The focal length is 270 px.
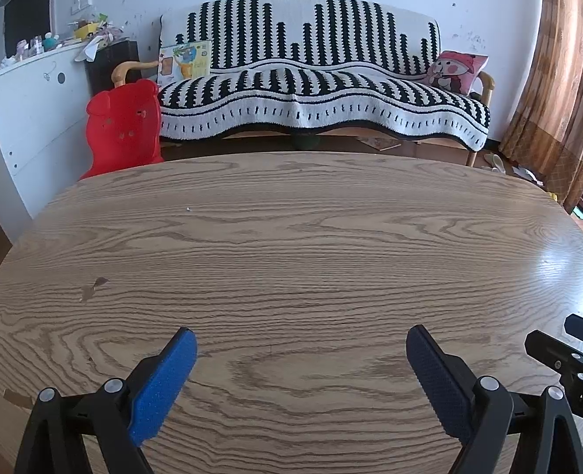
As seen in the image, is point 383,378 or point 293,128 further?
point 293,128

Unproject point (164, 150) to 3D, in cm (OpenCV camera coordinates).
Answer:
(-50.1, -35.0, 94.8)

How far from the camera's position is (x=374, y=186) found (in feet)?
1.25

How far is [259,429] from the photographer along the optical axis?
15.5 centimetres

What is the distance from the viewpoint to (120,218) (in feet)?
1.09

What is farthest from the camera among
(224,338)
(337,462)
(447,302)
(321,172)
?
(321,172)

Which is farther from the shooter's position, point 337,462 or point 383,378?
point 383,378

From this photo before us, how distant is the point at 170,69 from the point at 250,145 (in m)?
0.73

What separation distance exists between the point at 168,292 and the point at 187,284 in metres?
0.02

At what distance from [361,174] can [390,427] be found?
1.152 ft

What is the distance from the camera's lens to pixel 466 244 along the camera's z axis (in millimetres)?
294

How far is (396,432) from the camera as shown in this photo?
5.81 inches

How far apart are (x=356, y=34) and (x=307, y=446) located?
5.335 feet

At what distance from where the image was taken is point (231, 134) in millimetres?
934

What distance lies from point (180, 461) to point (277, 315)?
0.15 meters

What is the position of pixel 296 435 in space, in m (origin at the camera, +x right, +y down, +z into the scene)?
(0.003, 0.138, 0.152)

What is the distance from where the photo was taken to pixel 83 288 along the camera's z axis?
241 millimetres

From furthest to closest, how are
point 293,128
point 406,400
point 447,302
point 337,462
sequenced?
point 293,128
point 447,302
point 406,400
point 337,462

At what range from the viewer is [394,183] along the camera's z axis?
391mm

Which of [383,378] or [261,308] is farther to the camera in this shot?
[261,308]

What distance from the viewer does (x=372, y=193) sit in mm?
368

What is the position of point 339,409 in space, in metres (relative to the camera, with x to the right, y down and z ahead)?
(0.035, 0.126, 0.166)

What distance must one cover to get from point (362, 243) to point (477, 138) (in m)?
1.11
